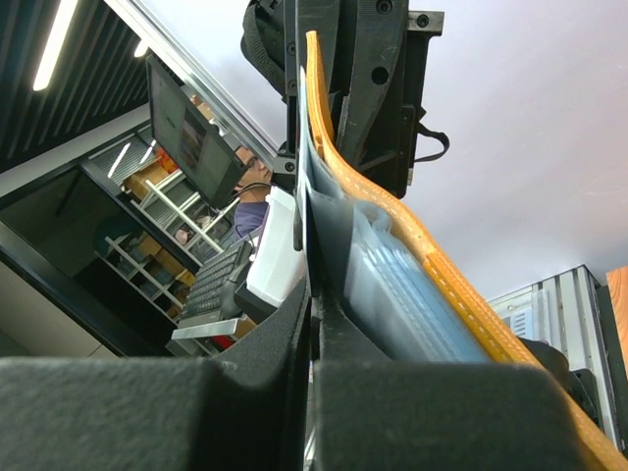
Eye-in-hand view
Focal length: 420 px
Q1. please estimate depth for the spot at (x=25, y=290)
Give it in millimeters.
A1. 3664 millimeters

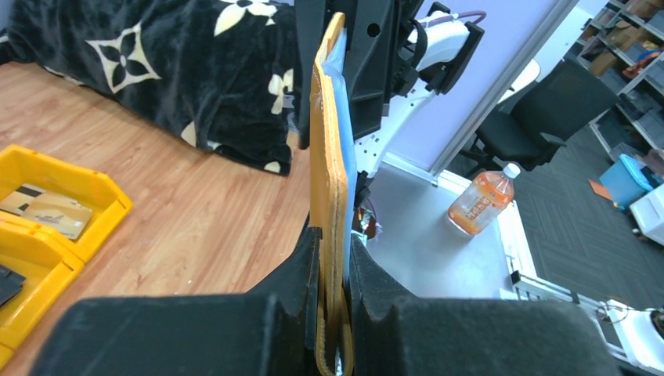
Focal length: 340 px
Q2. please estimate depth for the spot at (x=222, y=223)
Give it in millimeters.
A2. 631 millimeters

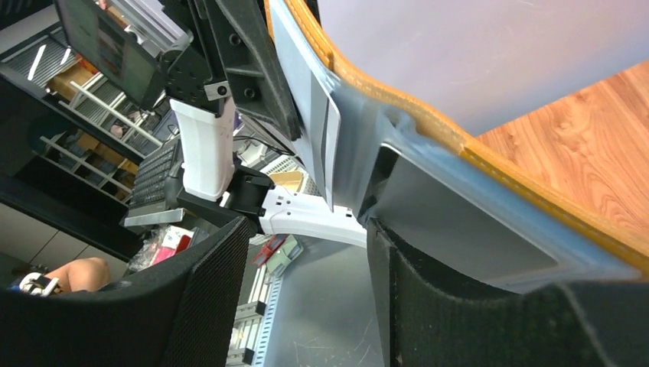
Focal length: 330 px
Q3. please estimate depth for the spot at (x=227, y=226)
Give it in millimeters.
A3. 127 millimeters

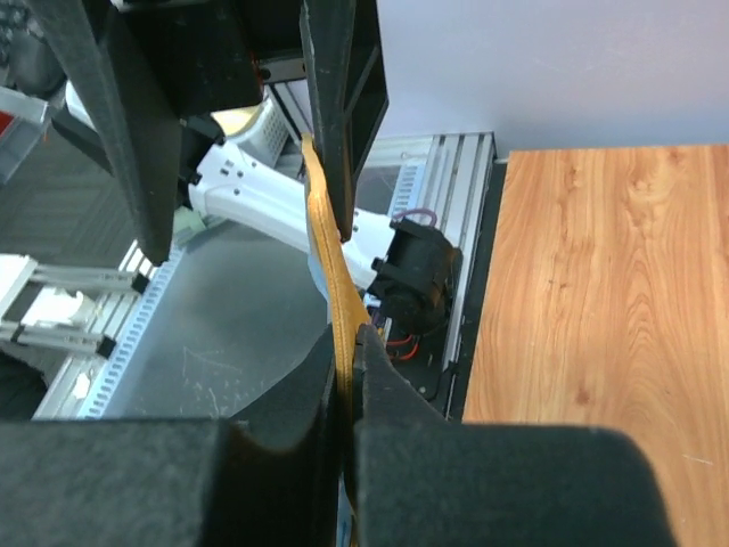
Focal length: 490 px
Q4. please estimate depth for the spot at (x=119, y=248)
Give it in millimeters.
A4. 2219 millimeters

